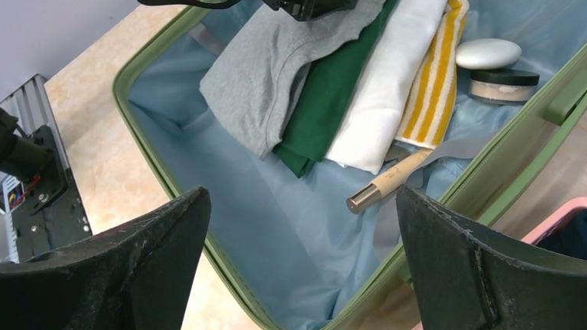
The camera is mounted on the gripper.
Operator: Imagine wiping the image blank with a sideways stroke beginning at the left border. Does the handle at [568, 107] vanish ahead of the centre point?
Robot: no
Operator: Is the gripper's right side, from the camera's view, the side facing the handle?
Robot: yes
